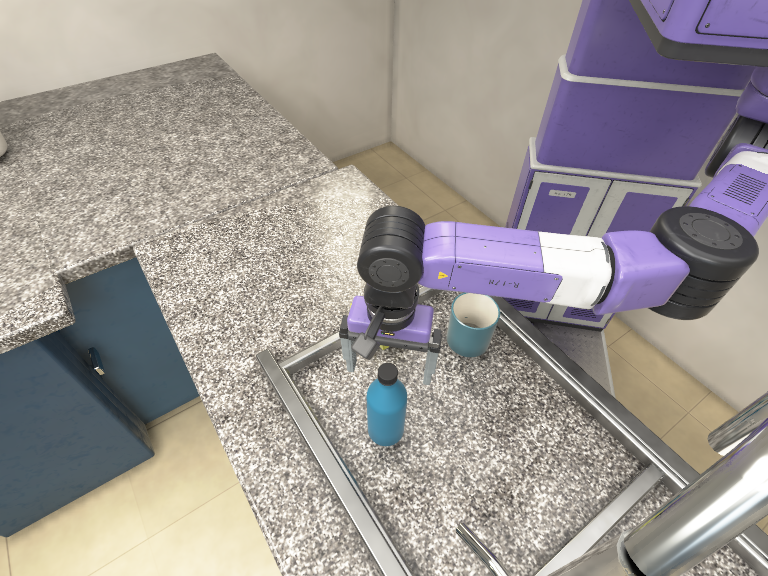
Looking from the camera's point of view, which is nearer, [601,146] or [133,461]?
[601,146]

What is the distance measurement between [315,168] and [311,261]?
420 mm

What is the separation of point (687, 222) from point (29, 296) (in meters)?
1.323

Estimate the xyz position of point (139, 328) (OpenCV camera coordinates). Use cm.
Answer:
(-81.1, 13.4, 147.1)

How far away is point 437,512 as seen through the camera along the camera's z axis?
0.763m

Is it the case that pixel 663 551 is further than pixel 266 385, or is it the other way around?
pixel 266 385

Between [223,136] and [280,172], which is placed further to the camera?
[223,136]

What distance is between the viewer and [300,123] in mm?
2714

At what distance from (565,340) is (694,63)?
1.094 meters

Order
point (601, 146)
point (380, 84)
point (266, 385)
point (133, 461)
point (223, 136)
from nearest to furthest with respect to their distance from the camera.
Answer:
point (266, 385), point (601, 146), point (223, 136), point (133, 461), point (380, 84)

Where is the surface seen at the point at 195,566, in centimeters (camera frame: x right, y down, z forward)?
(-63.1, 93.2, 148.4)

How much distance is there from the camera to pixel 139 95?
1.739 metres

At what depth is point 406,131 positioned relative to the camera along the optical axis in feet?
9.902

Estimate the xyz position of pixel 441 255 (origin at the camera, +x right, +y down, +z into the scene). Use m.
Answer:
(0.060, -0.034, 0.462)

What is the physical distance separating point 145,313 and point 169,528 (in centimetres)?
77.0

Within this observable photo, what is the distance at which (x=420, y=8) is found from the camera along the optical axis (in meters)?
2.412

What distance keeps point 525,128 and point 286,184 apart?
4.440 ft

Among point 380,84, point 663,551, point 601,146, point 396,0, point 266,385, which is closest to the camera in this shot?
point 663,551

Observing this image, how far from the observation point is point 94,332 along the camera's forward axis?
1.380 metres

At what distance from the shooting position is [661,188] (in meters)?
1.347

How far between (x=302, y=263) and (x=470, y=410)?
1.832ft

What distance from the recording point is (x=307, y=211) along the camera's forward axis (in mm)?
1287

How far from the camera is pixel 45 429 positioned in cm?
131.8
